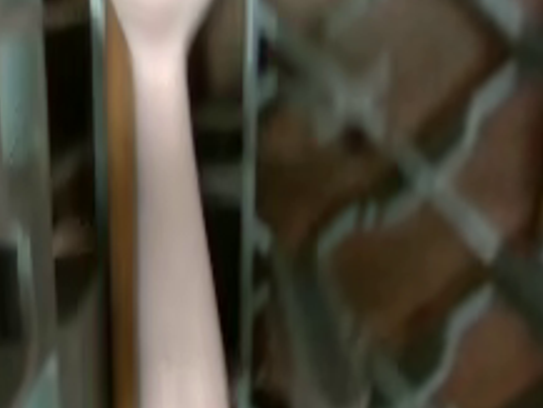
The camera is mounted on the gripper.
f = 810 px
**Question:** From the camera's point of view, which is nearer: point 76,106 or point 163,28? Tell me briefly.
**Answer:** Looking at point 76,106 and point 163,28, what sits nearer the lens is point 163,28.

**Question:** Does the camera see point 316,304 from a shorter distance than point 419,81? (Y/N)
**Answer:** Y

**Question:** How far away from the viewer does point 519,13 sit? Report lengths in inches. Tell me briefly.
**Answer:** In camera coordinates, point 519,13 has a depth of 8.3 inches.

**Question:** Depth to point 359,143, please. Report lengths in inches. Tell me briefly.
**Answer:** The camera sees point 359,143 at a depth of 8.5 inches.

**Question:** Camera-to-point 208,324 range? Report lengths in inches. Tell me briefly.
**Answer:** In camera coordinates, point 208,324 has a depth of 7.6 inches.

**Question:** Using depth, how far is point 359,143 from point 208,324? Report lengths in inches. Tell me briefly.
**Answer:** Point 208,324 lies at a distance from point 359,143 of about 2.4 inches.

